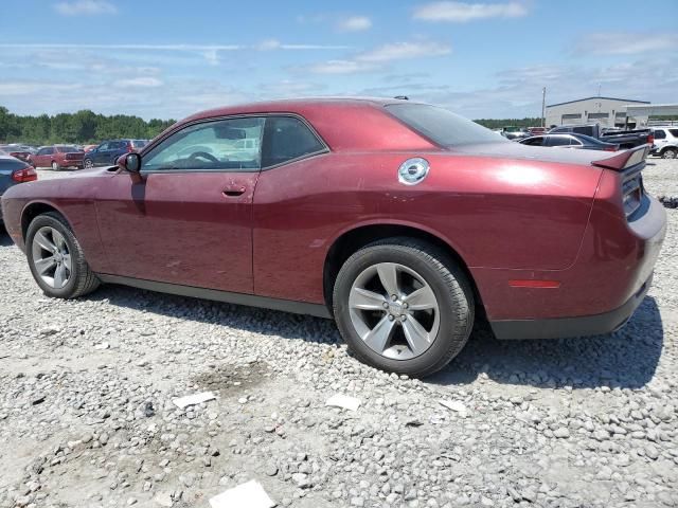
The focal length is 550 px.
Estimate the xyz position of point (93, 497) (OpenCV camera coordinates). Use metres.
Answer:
(-1.01, 1.00, 2.25)

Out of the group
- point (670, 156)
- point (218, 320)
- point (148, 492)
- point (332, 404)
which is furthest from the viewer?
point (670, 156)

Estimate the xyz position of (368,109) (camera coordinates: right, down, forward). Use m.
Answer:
(0.18, -0.90, 3.40)

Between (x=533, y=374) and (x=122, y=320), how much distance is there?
3.11 metres

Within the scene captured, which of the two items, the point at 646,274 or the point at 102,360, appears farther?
the point at 102,360

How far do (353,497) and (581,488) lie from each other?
0.93 meters

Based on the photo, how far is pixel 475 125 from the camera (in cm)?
418

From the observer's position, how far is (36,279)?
197 inches

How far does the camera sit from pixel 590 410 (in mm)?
2820

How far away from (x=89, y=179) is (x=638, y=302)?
405 centimetres

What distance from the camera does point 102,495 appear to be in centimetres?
226

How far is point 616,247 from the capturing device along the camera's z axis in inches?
104

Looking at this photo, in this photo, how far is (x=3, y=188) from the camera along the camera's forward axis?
8148mm

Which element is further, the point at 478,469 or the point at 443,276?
the point at 443,276

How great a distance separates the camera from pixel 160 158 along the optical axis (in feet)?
13.5

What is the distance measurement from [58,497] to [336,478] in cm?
115

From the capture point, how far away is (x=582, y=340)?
11.9ft

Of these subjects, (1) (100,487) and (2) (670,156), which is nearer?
(1) (100,487)

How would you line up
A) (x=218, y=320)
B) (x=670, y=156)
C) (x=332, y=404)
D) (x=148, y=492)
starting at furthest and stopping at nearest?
(x=670, y=156) → (x=218, y=320) → (x=332, y=404) → (x=148, y=492)

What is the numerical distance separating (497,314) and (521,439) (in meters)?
0.66

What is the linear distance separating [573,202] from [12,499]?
2.79 m

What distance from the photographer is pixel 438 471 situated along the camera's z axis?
2.36 m

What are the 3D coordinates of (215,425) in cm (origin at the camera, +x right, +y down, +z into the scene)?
(-62, 87, 276)
